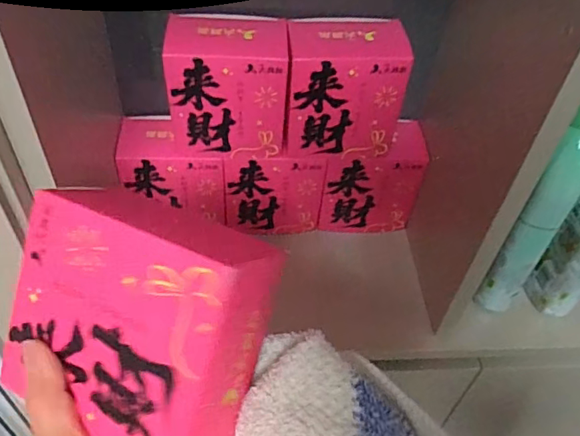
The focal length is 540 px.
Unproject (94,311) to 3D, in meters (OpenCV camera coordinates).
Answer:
(-0.089, 0.042, 0.243)

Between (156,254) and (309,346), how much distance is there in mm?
90

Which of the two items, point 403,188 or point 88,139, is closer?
point 88,139

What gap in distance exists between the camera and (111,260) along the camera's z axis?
0.238m

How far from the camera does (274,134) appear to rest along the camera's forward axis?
0.502 metres

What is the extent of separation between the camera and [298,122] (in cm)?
49.2

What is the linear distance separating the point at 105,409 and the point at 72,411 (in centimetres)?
1.6

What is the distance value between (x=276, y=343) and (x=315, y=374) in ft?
0.122

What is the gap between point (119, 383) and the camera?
0.240m

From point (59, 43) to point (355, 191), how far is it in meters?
0.317

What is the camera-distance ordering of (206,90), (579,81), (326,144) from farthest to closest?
1. (326,144)
2. (206,90)
3. (579,81)

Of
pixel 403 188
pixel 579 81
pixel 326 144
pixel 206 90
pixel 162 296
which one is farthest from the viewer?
pixel 403 188

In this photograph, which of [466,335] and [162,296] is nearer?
[162,296]

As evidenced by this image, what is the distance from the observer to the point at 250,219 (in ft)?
1.912

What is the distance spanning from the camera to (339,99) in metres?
0.476

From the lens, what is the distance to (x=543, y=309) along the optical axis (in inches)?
21.71

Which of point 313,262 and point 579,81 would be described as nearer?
point 579,81

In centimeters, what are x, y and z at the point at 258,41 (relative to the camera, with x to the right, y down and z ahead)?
(-2.7, -15.0, 45.3)

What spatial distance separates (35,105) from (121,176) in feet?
0.321

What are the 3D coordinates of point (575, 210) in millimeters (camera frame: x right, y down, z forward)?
(262, -6, 490)

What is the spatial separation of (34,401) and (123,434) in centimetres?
4.4

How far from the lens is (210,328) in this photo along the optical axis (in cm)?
21.9

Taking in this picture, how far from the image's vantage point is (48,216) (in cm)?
25.3
